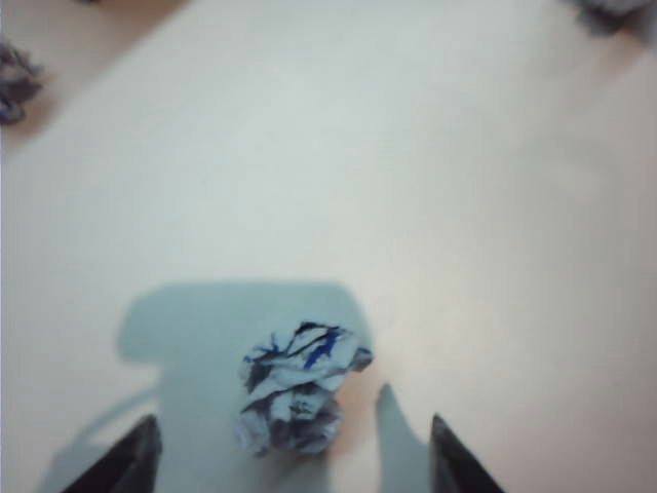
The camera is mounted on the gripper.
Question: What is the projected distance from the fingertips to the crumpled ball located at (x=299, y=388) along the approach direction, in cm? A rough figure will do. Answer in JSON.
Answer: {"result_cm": 3}

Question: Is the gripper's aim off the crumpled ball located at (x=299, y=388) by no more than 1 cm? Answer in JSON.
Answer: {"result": false}

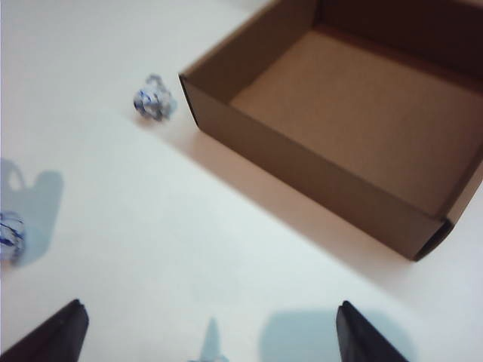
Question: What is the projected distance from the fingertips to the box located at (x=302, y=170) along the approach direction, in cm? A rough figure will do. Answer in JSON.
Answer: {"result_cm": 14}

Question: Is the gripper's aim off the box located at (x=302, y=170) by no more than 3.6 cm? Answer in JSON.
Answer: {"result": false}

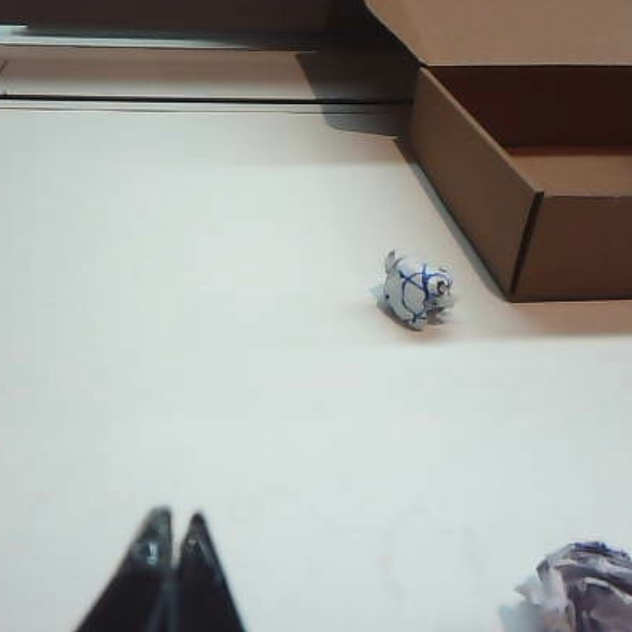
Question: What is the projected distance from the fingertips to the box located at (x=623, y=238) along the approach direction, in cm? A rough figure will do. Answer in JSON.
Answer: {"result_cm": 25}

